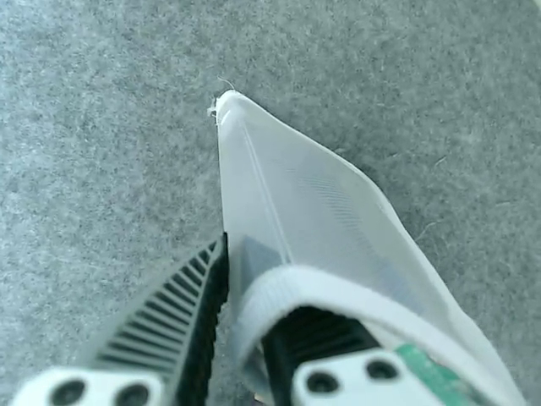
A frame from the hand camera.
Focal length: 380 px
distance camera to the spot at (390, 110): 11in
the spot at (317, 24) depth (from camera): 11in
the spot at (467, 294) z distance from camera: 12in
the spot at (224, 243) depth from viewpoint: 5in
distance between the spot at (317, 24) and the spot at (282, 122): 3in
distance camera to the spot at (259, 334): 4in
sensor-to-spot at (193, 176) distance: 10in
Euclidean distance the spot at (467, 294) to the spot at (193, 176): 9in
